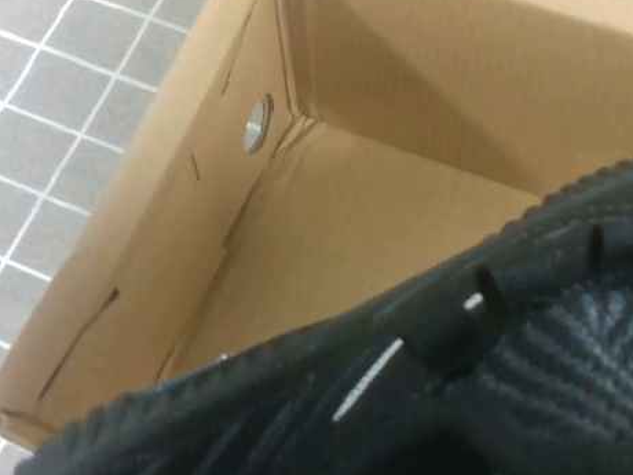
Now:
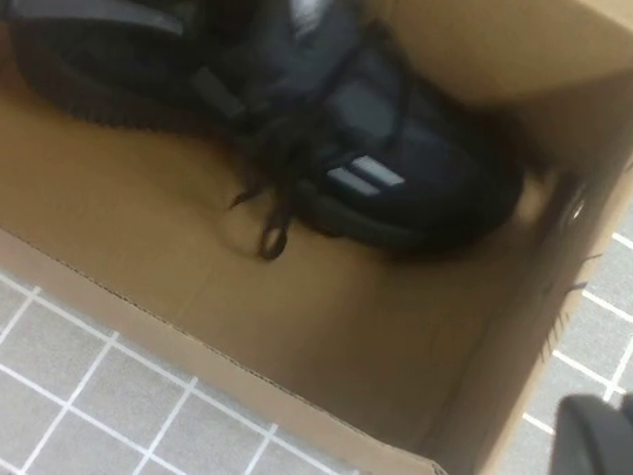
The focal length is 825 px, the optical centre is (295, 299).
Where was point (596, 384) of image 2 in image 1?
out of view
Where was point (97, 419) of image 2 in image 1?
out of view
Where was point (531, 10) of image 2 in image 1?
out of view
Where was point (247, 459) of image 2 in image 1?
out of view
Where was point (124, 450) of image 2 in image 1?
out of view
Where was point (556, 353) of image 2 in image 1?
out of view
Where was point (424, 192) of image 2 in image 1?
out of view
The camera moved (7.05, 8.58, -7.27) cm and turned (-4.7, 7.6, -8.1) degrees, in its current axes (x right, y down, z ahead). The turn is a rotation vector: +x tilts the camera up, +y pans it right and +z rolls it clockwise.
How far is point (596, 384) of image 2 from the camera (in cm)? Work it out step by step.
Same point in image 1: out of view, so can't triangulate
Depth: about 44.8 cm
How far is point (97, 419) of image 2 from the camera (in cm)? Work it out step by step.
Same point in image 1: out of view, so can't triangulate
Depth: about 42.4 cm
